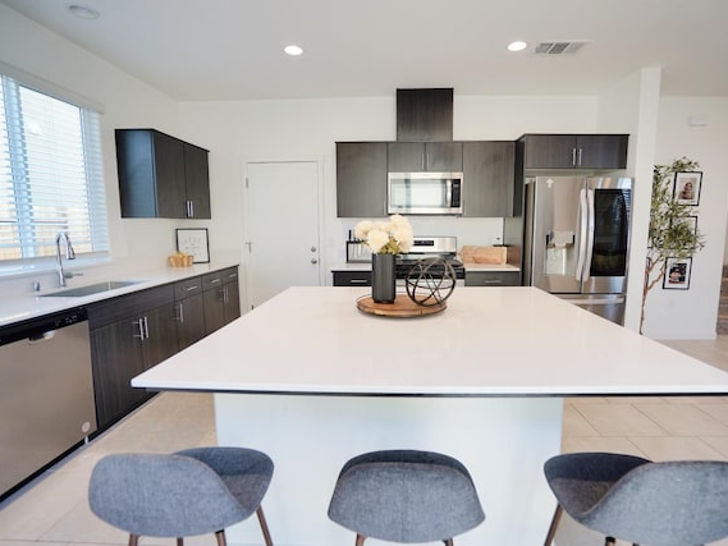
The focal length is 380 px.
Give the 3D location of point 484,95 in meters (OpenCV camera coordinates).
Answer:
(1.30, -1.91, 3.99)

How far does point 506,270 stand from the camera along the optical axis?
11.9 feet

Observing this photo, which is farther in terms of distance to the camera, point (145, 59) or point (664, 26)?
point (145, 59)

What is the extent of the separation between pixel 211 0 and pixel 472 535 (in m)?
3.14

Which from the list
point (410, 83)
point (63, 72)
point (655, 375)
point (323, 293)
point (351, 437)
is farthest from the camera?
point (410, 83)

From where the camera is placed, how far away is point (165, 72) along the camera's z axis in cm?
348

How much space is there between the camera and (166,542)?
1.67 m

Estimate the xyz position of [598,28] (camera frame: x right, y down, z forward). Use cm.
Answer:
(165, -172, 257)

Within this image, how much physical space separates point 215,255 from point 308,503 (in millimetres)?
3561

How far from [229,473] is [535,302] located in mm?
1684

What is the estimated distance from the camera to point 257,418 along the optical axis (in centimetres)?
145

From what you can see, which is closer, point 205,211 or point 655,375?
point 655,375

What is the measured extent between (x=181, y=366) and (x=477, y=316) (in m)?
1.24

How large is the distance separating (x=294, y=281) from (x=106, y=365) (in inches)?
85.2

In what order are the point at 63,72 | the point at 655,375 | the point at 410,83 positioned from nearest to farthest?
the point at 655,375, the point at 63,72, the point at 410,83

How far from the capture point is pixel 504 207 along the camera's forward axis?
3834mm

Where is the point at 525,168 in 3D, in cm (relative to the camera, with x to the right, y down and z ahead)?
(159, -103, 362)

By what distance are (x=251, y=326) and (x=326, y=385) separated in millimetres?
718

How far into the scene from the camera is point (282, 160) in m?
4.29

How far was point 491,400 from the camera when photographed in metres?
1.38

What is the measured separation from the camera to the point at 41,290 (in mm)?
2655

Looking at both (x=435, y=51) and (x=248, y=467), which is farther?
(x=435, y=51)

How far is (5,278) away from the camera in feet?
8.00
